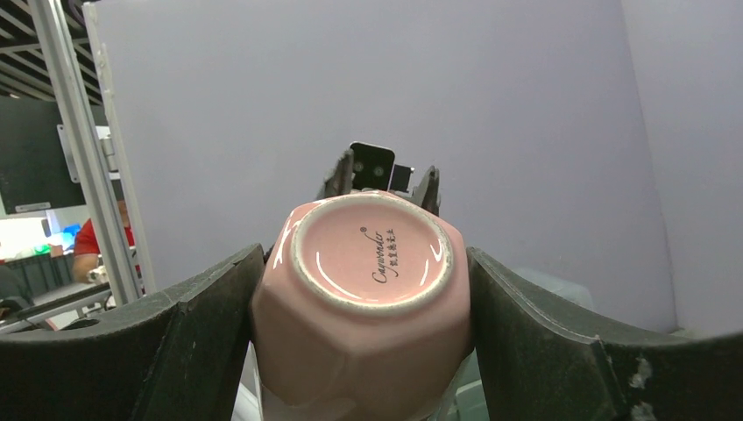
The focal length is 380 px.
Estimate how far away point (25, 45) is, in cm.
303.3
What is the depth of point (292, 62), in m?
0.71
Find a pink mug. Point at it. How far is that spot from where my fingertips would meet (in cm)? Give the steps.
Where the fingertips would meet: at (363, 256), depth ≈ 14.9 cm
Pink mug: at (359, 304), depth ≈ 9.6 cm
Forward = object depth − fingertip depth = 9.6 − 14.9 = -5.3 cm
Right of the fingertips ≈ 0.1 cm
Down from the fingertips ≈ 0.6 cm
Total distance = √(forward² + right² + down²) = √((-5.3)² + 0.1² + 0.6²) = 5.3 cm
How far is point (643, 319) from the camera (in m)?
0.80
